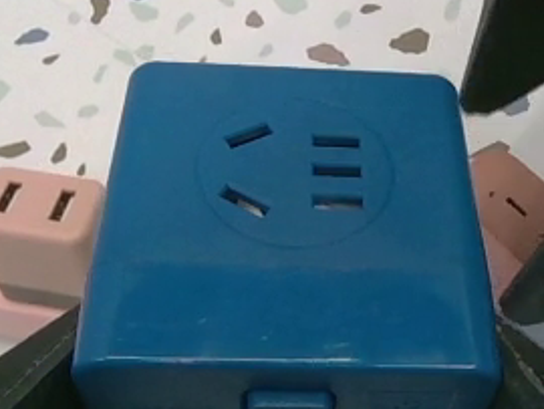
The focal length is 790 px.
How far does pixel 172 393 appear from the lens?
4.28 inches

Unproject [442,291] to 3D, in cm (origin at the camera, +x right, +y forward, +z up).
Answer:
(2.4, 10.9, -1.2)

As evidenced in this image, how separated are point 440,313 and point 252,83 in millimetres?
52

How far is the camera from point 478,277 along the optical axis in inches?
4.39

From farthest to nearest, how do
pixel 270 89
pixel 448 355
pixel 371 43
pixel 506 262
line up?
pixel 371 43 > pixel 506 262 > pixel 270 89 > pixel 448 355

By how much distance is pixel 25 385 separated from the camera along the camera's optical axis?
102 mm

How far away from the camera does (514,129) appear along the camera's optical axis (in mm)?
339

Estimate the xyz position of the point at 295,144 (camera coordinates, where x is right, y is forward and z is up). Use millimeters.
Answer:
(4, 126, 10)

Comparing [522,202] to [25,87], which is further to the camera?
[25,87]

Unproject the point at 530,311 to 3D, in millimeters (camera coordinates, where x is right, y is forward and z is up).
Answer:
(71, 211, -29)

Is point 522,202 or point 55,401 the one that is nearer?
point 55,401

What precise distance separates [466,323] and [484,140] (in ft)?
0.804

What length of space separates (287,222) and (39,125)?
10.52 inches

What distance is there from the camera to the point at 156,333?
4.14 inches

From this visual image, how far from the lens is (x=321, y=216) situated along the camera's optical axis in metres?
0.117

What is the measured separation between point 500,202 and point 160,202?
0.500 feet

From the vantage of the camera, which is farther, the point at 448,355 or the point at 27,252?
the point at 27,252

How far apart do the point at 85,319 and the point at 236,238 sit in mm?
23

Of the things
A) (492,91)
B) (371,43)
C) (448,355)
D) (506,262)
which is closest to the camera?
(448,355)

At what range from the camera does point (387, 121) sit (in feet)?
0.426

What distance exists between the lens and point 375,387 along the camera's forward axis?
106 mm

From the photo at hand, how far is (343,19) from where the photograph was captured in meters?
0.377

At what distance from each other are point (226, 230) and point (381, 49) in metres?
0.269
